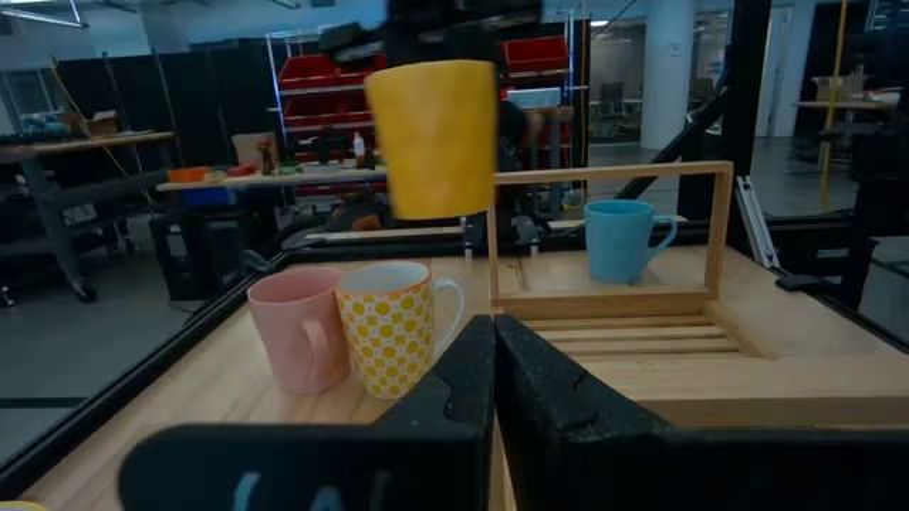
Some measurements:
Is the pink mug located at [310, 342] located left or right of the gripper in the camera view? left
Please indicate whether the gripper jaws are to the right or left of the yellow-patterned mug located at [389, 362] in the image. right
